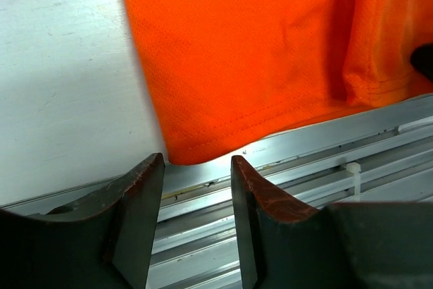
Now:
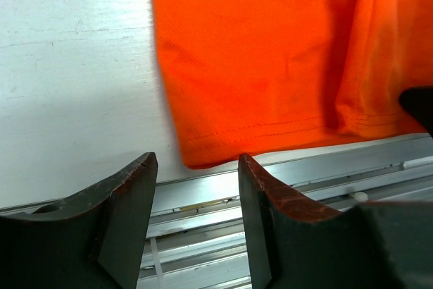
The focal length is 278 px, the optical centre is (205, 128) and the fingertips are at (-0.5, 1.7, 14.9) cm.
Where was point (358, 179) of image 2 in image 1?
[350, 148]
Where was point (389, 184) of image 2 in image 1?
[382, 151]
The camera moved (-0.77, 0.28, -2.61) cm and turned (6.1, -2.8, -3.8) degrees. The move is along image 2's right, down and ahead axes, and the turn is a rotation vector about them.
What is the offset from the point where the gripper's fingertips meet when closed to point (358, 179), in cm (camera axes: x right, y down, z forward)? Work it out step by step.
In image 1: (350, 148)
Lens distortion: small, but the parallax is too slight for a reliable depth
Depth ≈ 21.9 cm
Right of the camera = (x − centre x) × depth ÷ focal length = (358 − 205) × 21.9 ÷ 278 = 12.1 cm
Down from the camera = (y − centre y) × depth ÷ focal length = (179 − 128) × 21.9 ÷ 278 = 4.0 cm
Offset = (right, down, depth) − fingertips = (12.1, 4.0, 21.9) − (-0.5, 1.7, 14.9) = (12.6, 2.3, 7.0) cm
Between the fingers? no
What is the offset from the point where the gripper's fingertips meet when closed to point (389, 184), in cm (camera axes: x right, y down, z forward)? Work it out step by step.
In image 1: (382, 151)
Lens distortion: small
Corrected for the turn = (382, 151) rotated by (-6.1, 2.8, 3.8) degrees = (402, 195)
Parallax in x = 402 − 389 = 13 px
Pixels from centre = 402 − 205 = 197 px
Depth = (focal length × move right − pixels from centre × move ahead) ÷ parallax = (278 × (-0.77) − 197 × (-2.61)) ÷ 13 = (-214.06 − (-514.17)) ÷ 13 = 300.11 ÷ 13 = 23.1 cm
Right of the camera ≈ 15.5 cm
Down from the camera ≈ 4.7 cm
Offset = (right, down, depth) − fingertips = (15.5, 4.7, 23.1) − (-0.5, 1.7, 14.9) = (16.0, 3.0, 8.2) cm
Between the fingers? no
